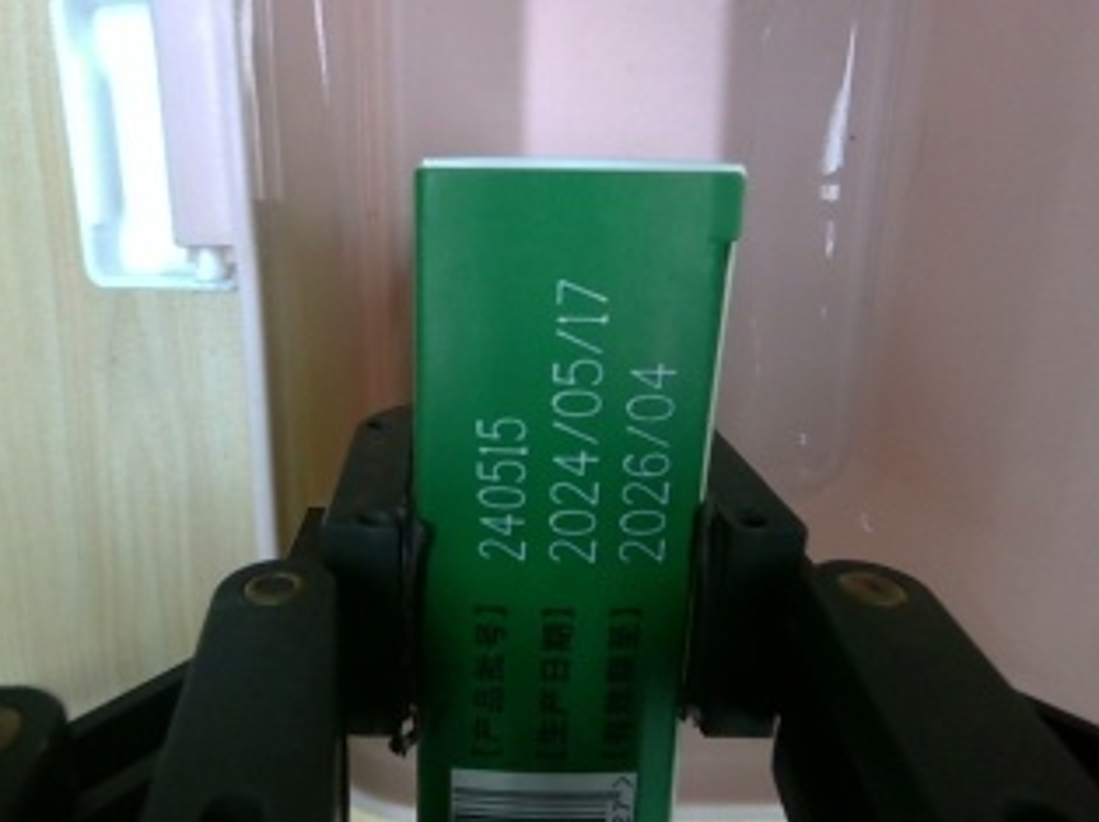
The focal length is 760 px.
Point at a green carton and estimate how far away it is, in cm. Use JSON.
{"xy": [572, 456], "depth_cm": 7.4}
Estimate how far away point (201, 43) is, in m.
0.097
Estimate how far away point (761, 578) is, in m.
0.076
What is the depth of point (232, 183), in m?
0.101
